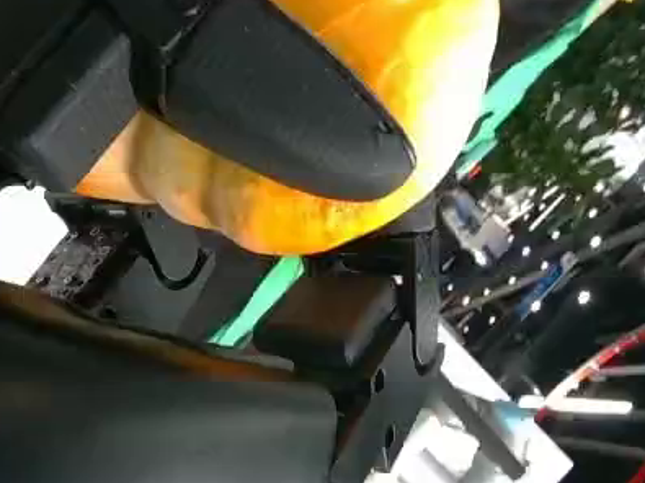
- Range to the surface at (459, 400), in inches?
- 32.1 in from the camera.
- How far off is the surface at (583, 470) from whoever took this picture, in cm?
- It's about 488.5 cm away.
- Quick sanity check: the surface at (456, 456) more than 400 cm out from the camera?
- No.
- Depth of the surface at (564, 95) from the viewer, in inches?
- Estimated at 157.2 in.
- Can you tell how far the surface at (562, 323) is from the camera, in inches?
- The depth is 218.5 in.
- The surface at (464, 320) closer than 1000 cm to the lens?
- Yes.
